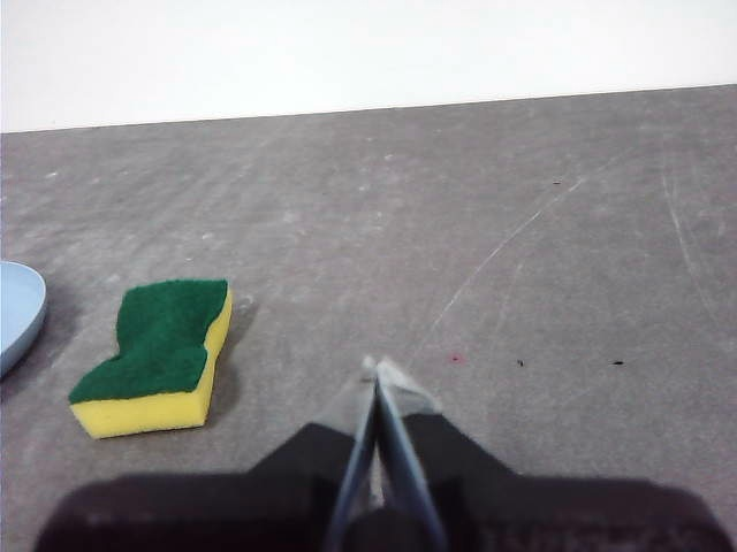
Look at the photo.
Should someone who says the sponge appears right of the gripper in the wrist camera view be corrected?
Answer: yes
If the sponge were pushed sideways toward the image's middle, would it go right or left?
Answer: right
